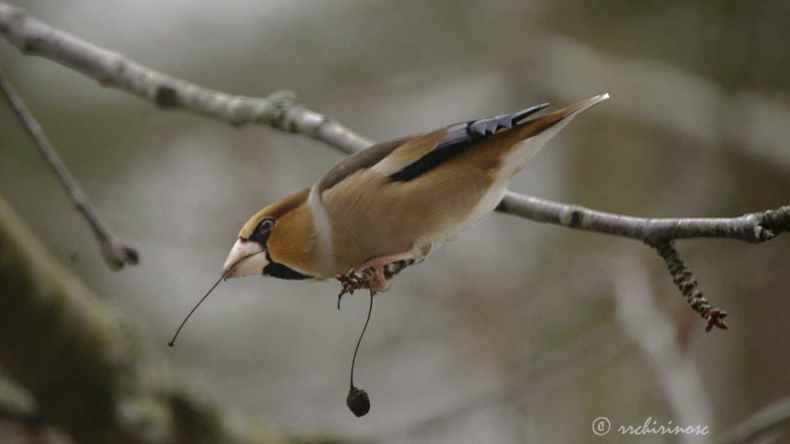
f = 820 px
What distance separates pixel (58, 368) from the camera? 18.8 inches.
nearer the camera? the thin twig located at (690, 287) or pixel (30, 291) The thin twig located at (690, 287).
How far does pixel (96, 333) lie from the point of view of this shot? 19.3 inches.
How far off is pixel (379, 259) from whoever took this picture? 14.4 inches.
